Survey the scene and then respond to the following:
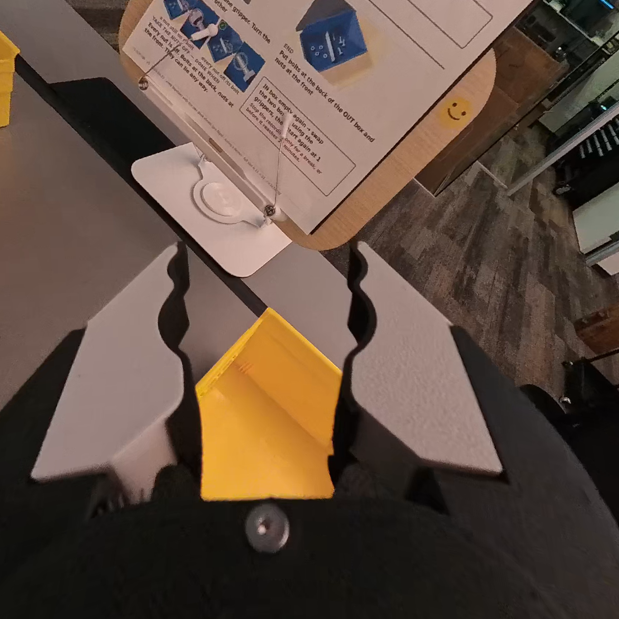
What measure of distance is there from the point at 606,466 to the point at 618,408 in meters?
0.11

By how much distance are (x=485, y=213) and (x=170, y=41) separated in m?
3.13

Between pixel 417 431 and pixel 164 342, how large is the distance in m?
0.06

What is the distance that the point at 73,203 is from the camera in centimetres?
39.0

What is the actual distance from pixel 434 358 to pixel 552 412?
2.19 m

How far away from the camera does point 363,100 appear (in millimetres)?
315

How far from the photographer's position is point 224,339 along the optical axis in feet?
1.39

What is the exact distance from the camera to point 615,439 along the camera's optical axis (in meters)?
0.69

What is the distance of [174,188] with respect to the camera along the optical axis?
0.48 m

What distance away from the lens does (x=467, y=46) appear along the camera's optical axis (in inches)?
11.10

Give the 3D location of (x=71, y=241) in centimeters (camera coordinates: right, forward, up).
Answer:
(-26.6, 37.1, 7.7)

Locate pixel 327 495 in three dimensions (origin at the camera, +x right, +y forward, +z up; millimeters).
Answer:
(13, 408, -190)

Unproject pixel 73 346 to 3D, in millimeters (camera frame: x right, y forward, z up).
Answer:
(-56, 81, -8)

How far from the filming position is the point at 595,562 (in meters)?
0.06

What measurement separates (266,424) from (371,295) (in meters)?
0.33

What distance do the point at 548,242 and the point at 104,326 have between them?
396.3 cm

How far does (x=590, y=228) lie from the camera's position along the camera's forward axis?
383.4 centimetres

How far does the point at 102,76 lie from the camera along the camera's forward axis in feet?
1.66
